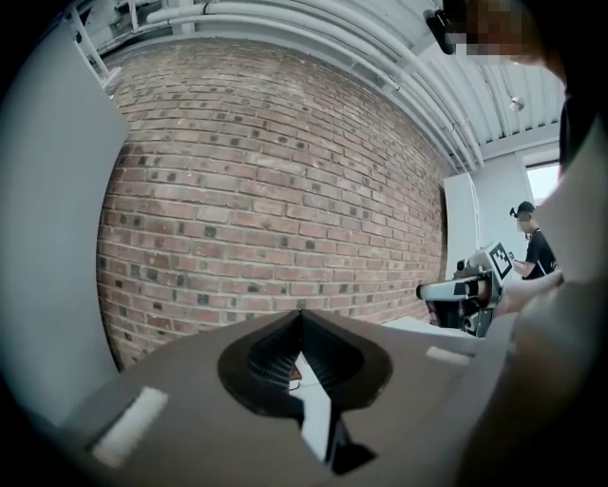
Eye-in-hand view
<question>How far does the camera sit from the point at <319, 240>?
1: 57.3 centimeters
2: 86.2 centimeters</question>
<answer>1</answer>
<question>How much farther than the point at <287, 117> is the point at <360, 143> from the camera?
1: 14.8 centimeters
2: 65.3 centimeters
3: 7.0 centimeters
4: 31.1 centimeters</question>
<answer>1</answer>
<question>Please report the distance between the lens and the point at <240, 285>.
1: 80.8 centimeters
2: 140.3 centimeters
3: 26.8 centimeters
4: 46.5 centimeters</question>
<answer>4</answer>
<question>How far is the point at <287, 117> located from the point at <204, 176>?
1: 44.6 centimeters
2: 20.8 centimeters</question>
<answer>1</answer>
<question>Could you estimate how far the point at <411, 133> is from the camera?
1: 58.7 centimeters
2: 36.6 centimeters
3: 94.2 centimeters</question>
<answer>3</answer>
<question>Let me know the depth of the point at <204, 176>.
1: 19.4 centimeters
2: 13.2 centimeters
3: 42.2 centimeters
4: 28.6 centimeters</question>
<answer>3</answer>
<question>Less than 30 centimeters between the lens and the point at <273, 301>?
1: Yes
2: No</question>
<answer>2</answer>
